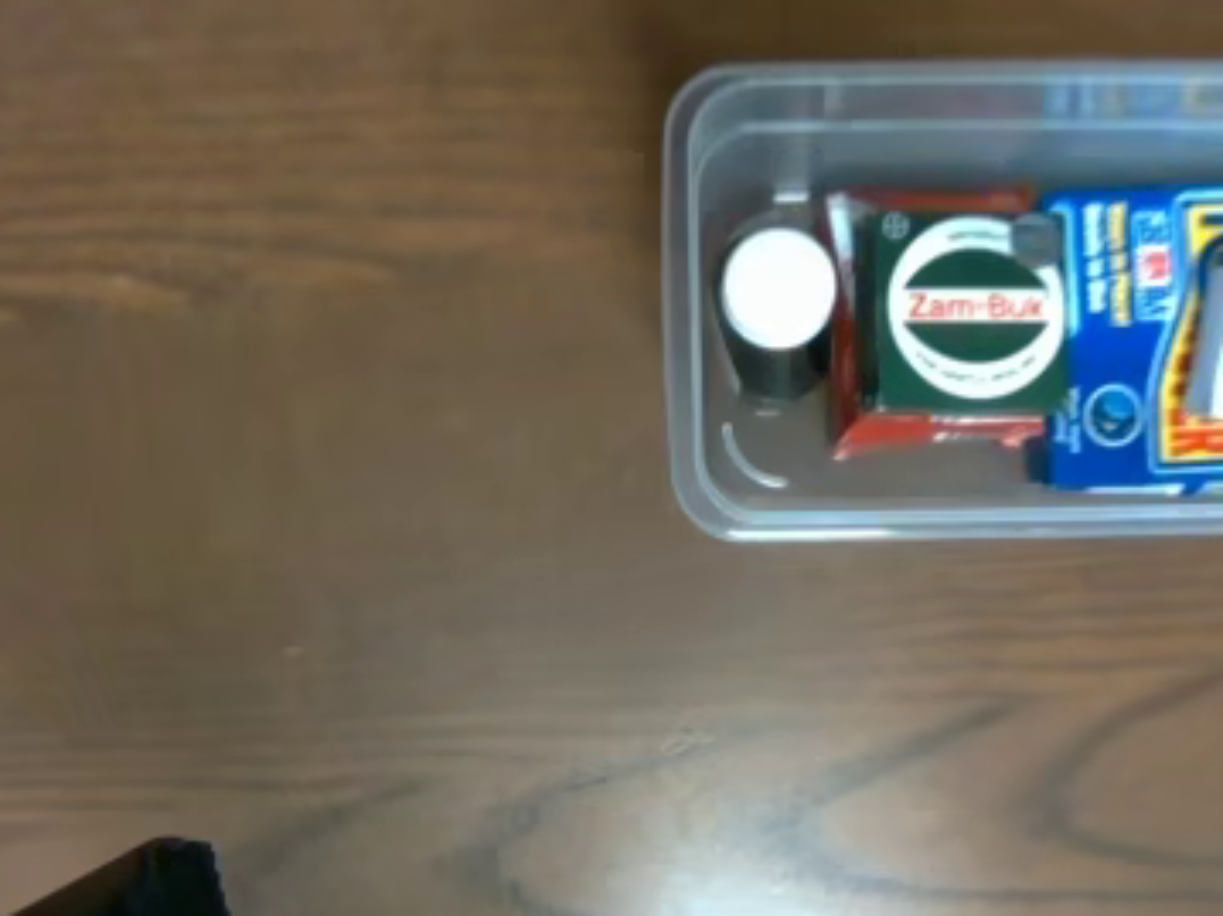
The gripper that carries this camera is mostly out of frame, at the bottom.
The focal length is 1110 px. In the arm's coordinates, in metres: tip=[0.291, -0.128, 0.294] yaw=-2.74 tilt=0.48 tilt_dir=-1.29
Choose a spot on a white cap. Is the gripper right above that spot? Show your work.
White cap: at (778, 270)
Going straight down, the gripper lands at: (667, 606)
Offset right in the picture ≈ 0.026 m
Offset up in the picture ≈ 0.097 m
Picture right, in the arm's axes = (cos(yaw), sin(yaw)) = (cos(-2.74), sin(-2.74)) = (-0.920, -0.391)
Picture up, in the arm's axes = (-sin(yaw), cos(yaw)) = (0.391, -0.920)
Move = offset right × picture right + offset up × picture up = 0.026 × (-0.920, -0.391) + 0.097 × (0.391, -0.920) = (0.014, -0.099) m
Target = tip + move = (0.291, -0.128) + (0.014, -0.099) = (0.305, -0.227) m
Distance to move = √(0.014² + (-0.099)²) = 0.100 m
Lined up (within 0.02 m)? 0.100 ≥ 0.02, so no
